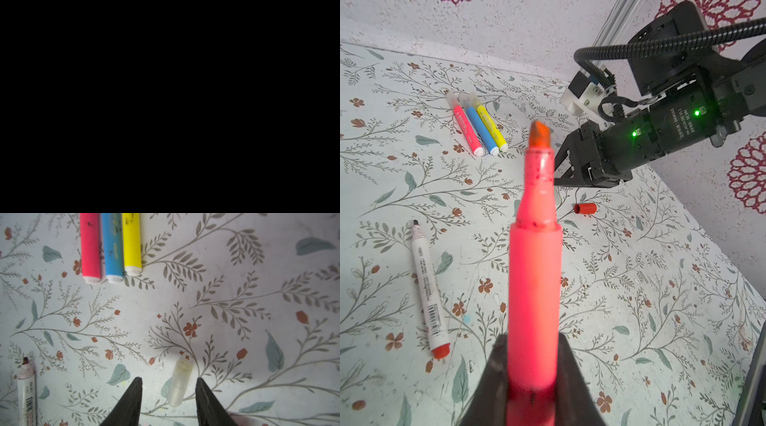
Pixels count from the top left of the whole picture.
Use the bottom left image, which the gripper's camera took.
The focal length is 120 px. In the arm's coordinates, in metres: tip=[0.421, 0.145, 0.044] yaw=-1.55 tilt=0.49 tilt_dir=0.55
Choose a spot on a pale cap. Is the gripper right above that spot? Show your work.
Pale cap: at (180, 384)
Where the gripper would land: (174, 369)
Gap right in the image ≈ 0.007 m
Gap up in the image ≈ -0.011 m
Image right, in the arm's axes = (cos(yaw), sin(yaw)) = (cos(-1.55), sin(-1.55)) = (0.021, -1.000)
Image up, in the arm's axes = (-sin(yaw), cos(yaw)) = (1.000, 0.021)
Move = gap right × image right + gap up × image up = 0.007 × (0.021, -1.000) + (-0.011) × (1.000, 0.021) = (-0.011, -0.007) m
New position = tip + move = (0.421, 0.145) + (-0.011, -0.007) = (0.410, 0.138) m
Length of the move = √((-0.011)² + (-0.007)²) = 0.013 m
Lined up (within 0.02 m)? 0.013 < 0.02, so yes
